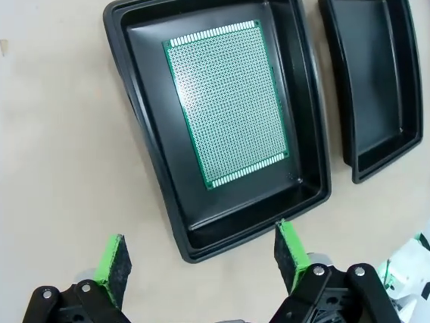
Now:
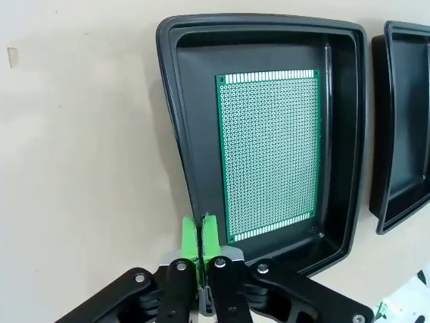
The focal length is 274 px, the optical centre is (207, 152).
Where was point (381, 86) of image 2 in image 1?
[332, 40]
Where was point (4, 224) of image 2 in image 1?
[2, 192]
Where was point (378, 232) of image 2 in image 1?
[354, 180]
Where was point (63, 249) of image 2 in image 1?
[54, 211]
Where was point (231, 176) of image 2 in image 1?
[194, 128]
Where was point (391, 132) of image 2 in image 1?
[346, 79]
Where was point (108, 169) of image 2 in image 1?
[87, 131]
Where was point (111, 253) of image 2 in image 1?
[96, 211]
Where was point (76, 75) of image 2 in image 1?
[56, 55]
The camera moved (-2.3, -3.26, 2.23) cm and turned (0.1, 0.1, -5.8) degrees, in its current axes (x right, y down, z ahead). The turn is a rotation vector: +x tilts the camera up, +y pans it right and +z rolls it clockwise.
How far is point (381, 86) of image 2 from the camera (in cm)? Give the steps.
Match in image 1: (332, 40)
Lens distortion: too large to triangulate
Estimated depth ≈ 18.7 cm
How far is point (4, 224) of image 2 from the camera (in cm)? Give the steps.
Match in image 1: (2, 192)
Lens distortion: too large to triangulate
Estimated depth ≈ 14.3 cm
